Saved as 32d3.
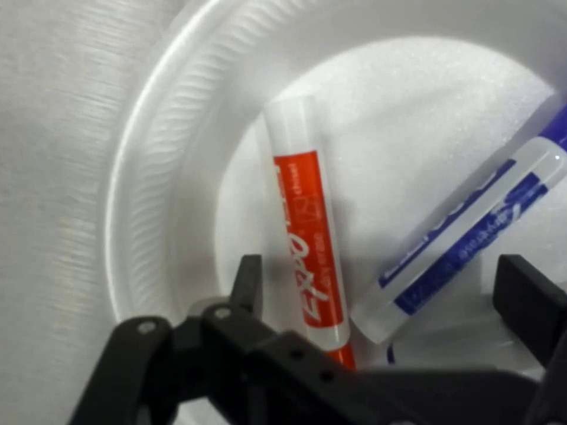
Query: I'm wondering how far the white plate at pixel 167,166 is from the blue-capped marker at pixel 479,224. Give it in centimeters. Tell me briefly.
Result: Roughly 11.1 cm.
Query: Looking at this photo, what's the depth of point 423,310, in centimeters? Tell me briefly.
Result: Depth: 17.4 cm.
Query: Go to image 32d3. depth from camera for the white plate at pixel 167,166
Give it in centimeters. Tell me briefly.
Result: About 15.6 cm.
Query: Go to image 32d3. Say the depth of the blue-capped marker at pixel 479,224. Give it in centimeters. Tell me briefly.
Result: Around 14.6 cm.
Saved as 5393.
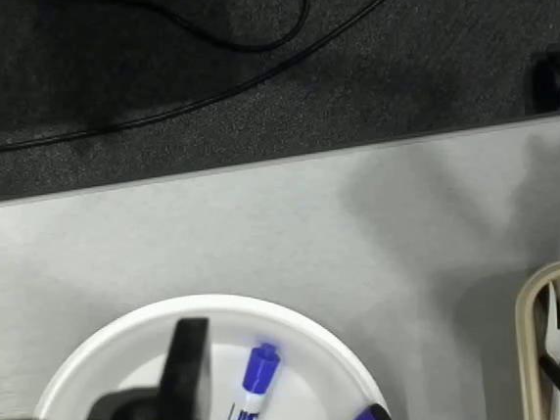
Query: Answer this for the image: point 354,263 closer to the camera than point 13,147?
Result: Yes
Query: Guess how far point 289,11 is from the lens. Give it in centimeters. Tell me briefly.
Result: I'd estimate 114.0 cm.
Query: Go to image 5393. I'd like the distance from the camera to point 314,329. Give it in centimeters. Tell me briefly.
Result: Somewhere near 41.4 cm.
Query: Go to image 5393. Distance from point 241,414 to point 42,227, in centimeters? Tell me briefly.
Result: Looks like 16.2 cm.
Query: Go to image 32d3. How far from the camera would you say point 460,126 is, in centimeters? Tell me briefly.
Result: It's roughly 15.9 cm from the lens.
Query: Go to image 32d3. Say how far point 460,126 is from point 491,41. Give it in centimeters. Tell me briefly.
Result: Somewhere around 3.0 cm.
